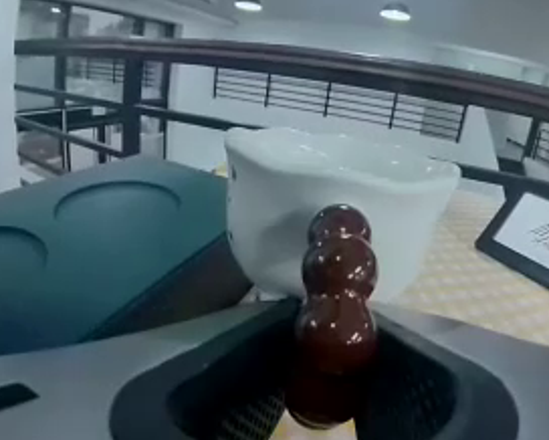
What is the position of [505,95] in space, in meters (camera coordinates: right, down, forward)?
(0.506, -0.256, 0.510)

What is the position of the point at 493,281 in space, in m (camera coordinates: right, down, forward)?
(0.219, 0.073, 0.267)

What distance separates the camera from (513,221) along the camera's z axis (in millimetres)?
293

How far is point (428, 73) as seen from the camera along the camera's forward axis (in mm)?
572

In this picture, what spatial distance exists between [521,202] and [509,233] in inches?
1.88

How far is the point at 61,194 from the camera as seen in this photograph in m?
0.192

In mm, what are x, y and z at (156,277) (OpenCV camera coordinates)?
(-55, 28, 142)

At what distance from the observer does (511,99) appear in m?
0.507

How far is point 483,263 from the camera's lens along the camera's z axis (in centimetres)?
29.5

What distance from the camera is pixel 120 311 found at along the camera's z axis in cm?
12.2

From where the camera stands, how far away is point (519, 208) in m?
0.296

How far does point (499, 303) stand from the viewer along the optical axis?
0.779ft

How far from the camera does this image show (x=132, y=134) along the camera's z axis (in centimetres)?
100.6
